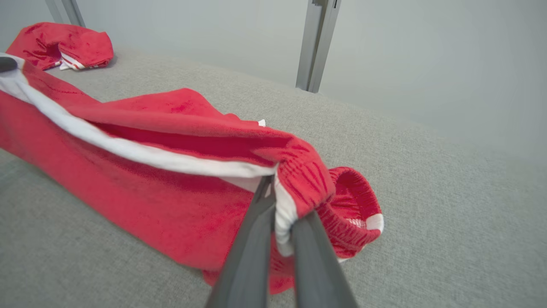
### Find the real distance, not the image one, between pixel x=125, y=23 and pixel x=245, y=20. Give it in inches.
~20.9 inches

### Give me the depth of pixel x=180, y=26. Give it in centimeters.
~71.3 centimeters

